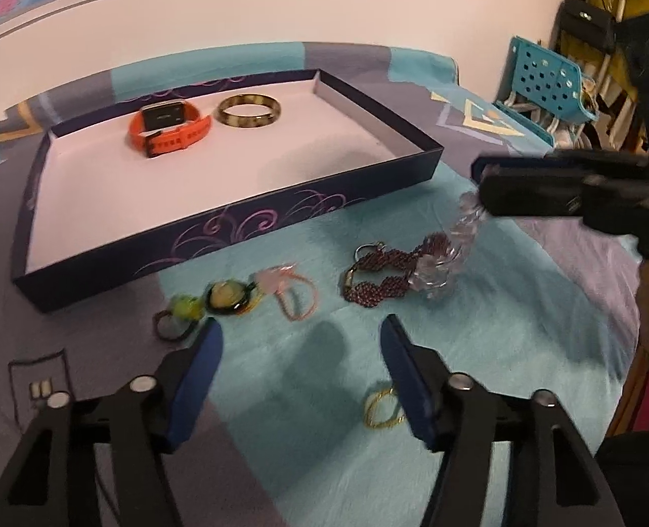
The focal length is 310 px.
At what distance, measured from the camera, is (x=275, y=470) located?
10.4 centimetres

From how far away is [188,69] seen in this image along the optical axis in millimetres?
288

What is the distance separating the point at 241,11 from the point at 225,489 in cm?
44.8

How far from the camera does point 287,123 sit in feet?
0.880

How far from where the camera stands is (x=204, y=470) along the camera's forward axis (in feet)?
0.323

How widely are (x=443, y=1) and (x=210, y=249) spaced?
2.046 ft

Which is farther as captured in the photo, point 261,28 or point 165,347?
point 261,28

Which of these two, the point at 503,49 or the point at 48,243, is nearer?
the point at 48,243

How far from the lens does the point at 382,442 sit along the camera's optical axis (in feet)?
0.386

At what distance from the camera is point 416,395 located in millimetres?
82

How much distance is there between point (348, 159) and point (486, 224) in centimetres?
12.4

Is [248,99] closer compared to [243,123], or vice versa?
[243,123]

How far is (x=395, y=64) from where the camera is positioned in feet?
1.472

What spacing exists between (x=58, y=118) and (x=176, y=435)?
37.1 cm

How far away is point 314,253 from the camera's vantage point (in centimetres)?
17.7

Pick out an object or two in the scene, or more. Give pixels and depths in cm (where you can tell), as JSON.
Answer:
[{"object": "orange smartwatch", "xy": [169, 129]}, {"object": "teal basket", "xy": [546, 88], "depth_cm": 58.0}, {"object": "yellow-brown bangle", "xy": [250, 112]}, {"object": "bedspread", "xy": [298, 422], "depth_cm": 11.9}, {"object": "dark red beaded bracelet", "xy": [379, 278]}]

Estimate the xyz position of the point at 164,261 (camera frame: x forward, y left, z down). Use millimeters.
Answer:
(148, 84, 0)

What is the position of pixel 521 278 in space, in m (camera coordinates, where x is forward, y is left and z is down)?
(0.190, -0.141, 0.013)
